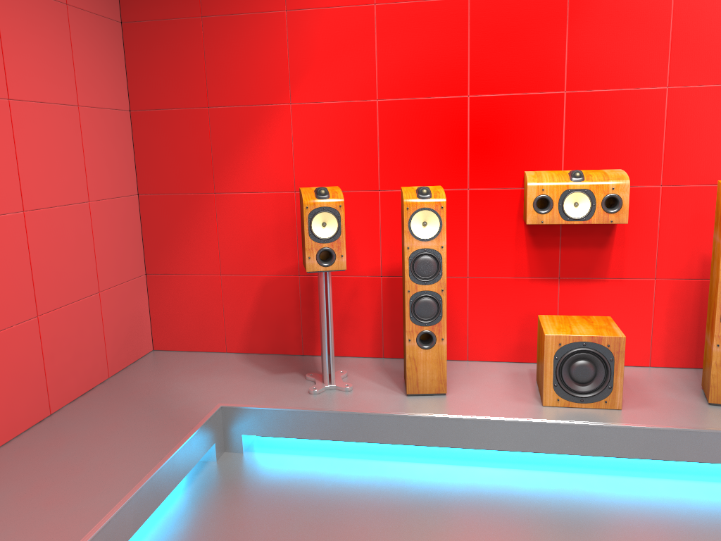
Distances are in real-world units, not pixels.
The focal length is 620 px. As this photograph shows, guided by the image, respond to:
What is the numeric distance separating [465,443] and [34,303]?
2131 millimetres

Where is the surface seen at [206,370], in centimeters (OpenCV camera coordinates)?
(-90, 58, 364)

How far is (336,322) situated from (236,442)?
3.13 ft

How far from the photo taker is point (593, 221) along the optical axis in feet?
10.4

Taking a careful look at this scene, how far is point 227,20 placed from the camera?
11.6 ft

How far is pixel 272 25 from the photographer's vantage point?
11.4ft

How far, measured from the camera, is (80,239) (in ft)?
10.8

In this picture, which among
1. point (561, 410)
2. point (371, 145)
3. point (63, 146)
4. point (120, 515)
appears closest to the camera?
point (120, 515)

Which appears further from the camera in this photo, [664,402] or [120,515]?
[664,402]

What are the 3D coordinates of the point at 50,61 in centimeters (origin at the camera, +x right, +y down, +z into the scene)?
(-151, -102, 304)

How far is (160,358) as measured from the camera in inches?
153

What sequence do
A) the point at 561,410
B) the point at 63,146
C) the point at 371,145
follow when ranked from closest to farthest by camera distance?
1. the point at 561,410
2. the point at 63,146
3. the point at 371,145

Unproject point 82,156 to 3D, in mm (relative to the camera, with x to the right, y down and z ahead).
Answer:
(-1467, -601, 3299)

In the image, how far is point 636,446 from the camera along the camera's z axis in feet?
9.10

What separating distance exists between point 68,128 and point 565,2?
8.58 feet

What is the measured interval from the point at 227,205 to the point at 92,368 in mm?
1189

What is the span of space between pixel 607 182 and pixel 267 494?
2.21m

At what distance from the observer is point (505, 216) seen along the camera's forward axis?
346cm

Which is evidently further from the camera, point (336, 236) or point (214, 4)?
point (214, 4)

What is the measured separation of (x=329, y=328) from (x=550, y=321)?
3.68 feet

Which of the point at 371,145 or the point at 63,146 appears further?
the point at 371,145

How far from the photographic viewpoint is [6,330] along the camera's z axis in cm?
278

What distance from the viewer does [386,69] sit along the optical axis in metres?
3.42
